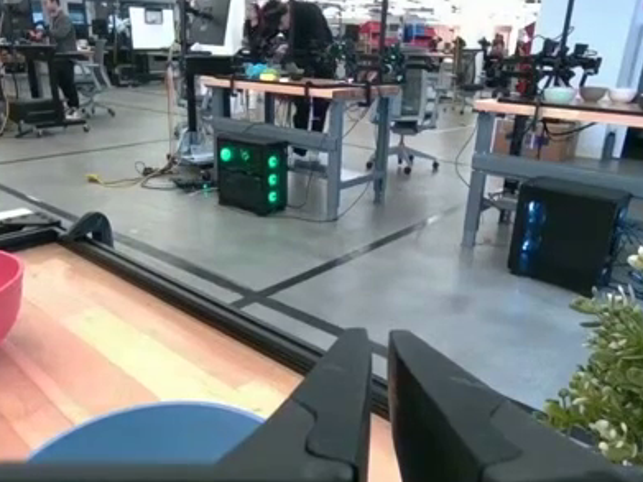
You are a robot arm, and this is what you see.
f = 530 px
- If I want the fingers aimed exactly at the blue bowl located at (x=148, y=430), how do I shift them without going forward (centimeters)? Just the number. Use signs: + is right and down.
= -10.5, 13.2
- How far is the blue bowl located at (x=148, y=430) in front of your fingers, counting only the gripper's forward direction (centimeters)? Just the number.
= 15.3
